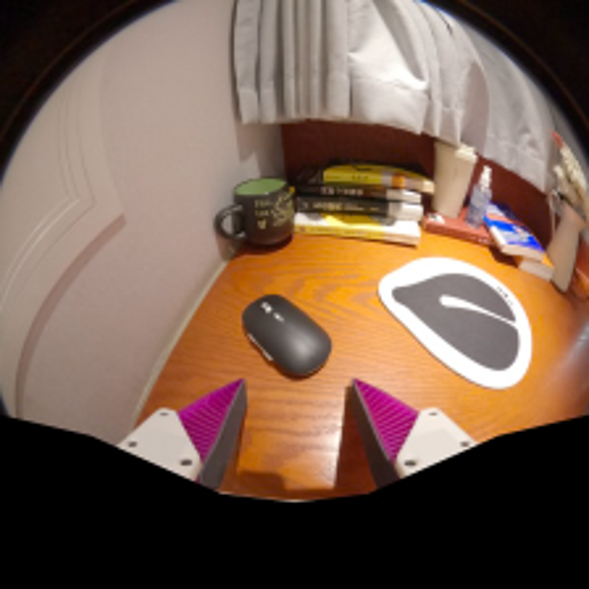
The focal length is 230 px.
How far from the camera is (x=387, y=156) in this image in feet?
1.395

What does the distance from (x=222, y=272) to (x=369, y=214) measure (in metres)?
0.259

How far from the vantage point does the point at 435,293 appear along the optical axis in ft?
0.872

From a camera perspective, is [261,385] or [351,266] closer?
[261,385]

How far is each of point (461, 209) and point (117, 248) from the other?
617 millimetres

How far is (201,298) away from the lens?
297mm

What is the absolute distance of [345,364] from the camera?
0.218 meters

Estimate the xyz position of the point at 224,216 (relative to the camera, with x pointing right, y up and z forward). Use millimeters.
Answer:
(-96, 105, 293)

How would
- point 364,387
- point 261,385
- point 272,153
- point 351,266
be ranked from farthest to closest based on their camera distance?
1. point 272,153
2. point 351,266
3. point 261,385
4. point 364,387

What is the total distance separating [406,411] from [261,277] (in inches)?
10.09

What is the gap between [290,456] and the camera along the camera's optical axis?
159 mm

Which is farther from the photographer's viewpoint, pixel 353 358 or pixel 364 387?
pixel 353 358

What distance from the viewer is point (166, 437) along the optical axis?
72mm

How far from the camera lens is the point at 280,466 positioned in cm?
15.2

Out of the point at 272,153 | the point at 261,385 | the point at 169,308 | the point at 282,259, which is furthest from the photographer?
the point at 272,153

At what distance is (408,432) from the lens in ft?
0.262

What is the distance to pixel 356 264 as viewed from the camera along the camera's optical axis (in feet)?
1.053

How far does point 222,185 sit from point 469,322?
387 millimetres

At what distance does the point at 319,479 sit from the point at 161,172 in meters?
0.324

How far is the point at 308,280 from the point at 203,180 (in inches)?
7.67

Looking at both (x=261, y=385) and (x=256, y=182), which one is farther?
(x=256, y=182)

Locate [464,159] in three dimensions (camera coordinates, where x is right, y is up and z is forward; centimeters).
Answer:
(30.1, 24.0, 26.4)

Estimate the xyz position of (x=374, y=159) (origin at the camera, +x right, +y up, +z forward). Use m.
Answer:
(0.183, 0.310, 0.440)
